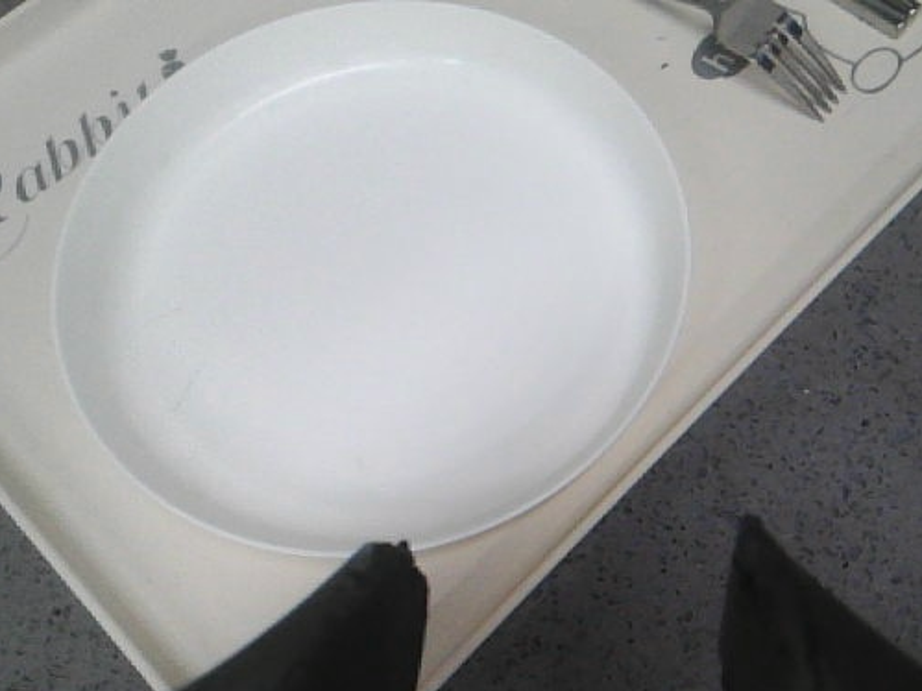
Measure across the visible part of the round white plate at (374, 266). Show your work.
Real size ≈ 18.1 cm
Edges: (55, 299), (686, 254)
Apparent size = √((686 − 55)² + (299 − 254)²) = 633 px
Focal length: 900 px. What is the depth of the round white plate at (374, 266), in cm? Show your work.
Depth = focal length × real size / apparent size = 900 × 18.1 / 633 = 25.7 cm
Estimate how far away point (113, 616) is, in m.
0.236
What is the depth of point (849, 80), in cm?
31.0
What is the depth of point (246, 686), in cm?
8.1
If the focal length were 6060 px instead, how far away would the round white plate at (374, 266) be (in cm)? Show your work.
Depth = focal length × real size / apparent size = 6060 × 18.1 / 633 = 173.3 cm
